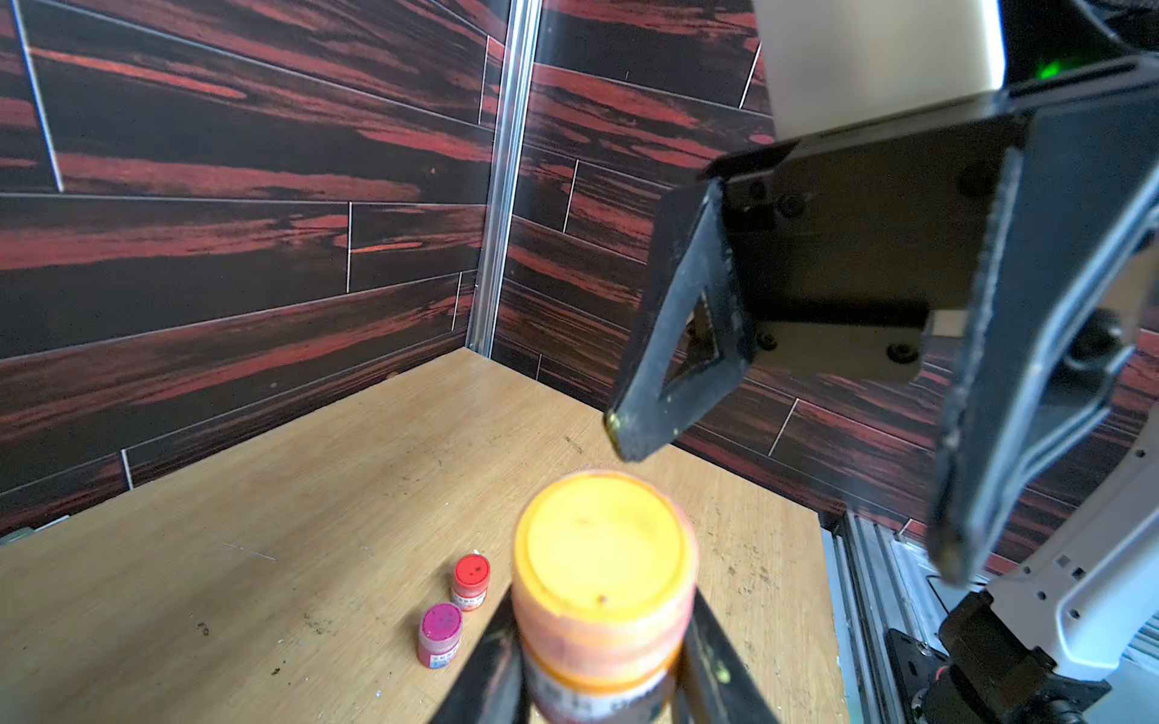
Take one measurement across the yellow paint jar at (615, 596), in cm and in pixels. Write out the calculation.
Actual size ≈ 2.9 cm
Endpoints: (512, 596), (693, 596)
Size in pixels = 693 - 512 = 181 px
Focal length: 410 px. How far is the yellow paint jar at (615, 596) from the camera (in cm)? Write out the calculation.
Depth = focal length × actual size / size in pixels = 410 × 2.9 / 181 = 6.6 cm
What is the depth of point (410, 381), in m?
0.65
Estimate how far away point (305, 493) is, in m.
0.43
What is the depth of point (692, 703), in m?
0.07
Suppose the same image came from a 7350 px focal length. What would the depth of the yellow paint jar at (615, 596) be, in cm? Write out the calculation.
Depth = focal length × actual size / size in pixels = 7350 × 2.9 / 181 = 117.8 cm
